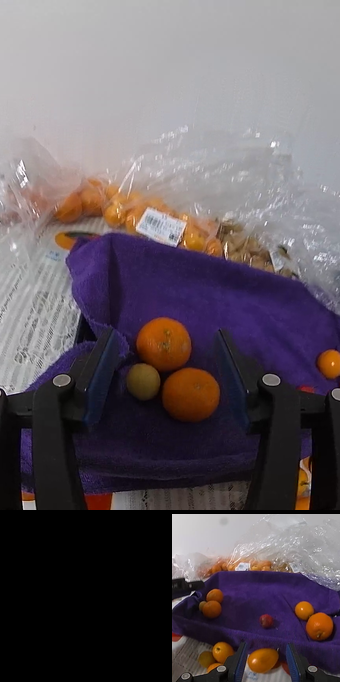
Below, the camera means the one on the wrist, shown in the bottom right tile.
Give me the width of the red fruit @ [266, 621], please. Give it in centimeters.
The red fruit @ [266, 621] is approximately 2.2 cm in width.

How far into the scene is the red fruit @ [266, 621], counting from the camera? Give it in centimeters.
The red fruit @ [266, 621] has a depth from the camera of 19.8 cm.

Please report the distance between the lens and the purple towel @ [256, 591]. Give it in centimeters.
The purple towel @ [256, 591] appears at a camera distance of 30.0 cm.

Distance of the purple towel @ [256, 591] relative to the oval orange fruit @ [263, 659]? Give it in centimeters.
Going straight from the oval orange fruit @ [263, 659] to the purple towel @ [256, 591] covers 19.5 cm.

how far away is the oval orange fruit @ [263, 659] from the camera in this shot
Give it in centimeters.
Looking through the camera, the oval orange fruit @ [263, 659] is about 14.2 cm away.

